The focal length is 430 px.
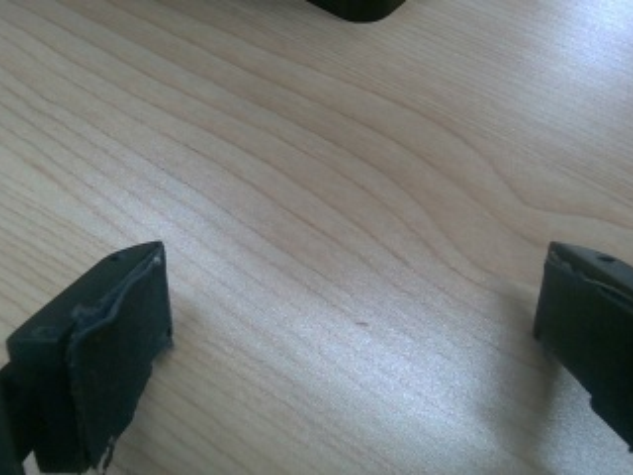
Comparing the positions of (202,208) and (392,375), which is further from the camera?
(202,208)

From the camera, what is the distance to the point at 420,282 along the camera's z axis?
0.357 ft

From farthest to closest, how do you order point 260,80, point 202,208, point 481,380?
point 260,80 → point 202,208 → point 481,380

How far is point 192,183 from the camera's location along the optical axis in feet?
0.401

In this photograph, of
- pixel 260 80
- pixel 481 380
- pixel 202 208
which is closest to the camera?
pixel 481 380

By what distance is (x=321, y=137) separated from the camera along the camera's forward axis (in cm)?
13.0

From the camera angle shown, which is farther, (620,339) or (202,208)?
(202,208)

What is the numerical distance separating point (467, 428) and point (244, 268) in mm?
64

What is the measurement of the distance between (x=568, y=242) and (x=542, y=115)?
45mm

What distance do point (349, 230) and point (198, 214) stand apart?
41 mm

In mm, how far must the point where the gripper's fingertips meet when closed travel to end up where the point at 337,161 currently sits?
34

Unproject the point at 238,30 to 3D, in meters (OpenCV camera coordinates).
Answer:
(-0.028, -0.074, 0.152)

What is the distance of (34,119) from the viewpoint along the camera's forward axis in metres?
0.133

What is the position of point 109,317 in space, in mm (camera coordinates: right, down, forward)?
(-32, 12, 66)

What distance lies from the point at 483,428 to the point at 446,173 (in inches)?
2.67

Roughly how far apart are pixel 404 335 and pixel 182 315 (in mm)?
54

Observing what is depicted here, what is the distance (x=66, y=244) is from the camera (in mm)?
113

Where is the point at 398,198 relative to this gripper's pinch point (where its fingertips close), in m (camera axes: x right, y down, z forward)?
(0.014, -0.019, 0.008)

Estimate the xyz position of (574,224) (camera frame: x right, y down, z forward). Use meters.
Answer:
(0.070, -0.004, 0.117)

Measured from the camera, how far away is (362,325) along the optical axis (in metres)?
0.104

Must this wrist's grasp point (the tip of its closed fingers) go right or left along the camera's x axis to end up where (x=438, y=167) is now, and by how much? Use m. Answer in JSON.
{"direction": "right", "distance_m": 0.027}

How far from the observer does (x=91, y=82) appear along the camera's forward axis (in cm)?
14.1

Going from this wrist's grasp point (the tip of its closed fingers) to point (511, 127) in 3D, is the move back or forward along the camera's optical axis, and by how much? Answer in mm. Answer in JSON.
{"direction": "forward", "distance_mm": 20}

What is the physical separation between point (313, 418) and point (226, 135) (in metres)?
0.084

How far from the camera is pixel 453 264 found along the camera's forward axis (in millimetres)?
111

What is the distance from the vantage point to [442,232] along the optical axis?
0.115 m

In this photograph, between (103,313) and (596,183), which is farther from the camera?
(596,183)
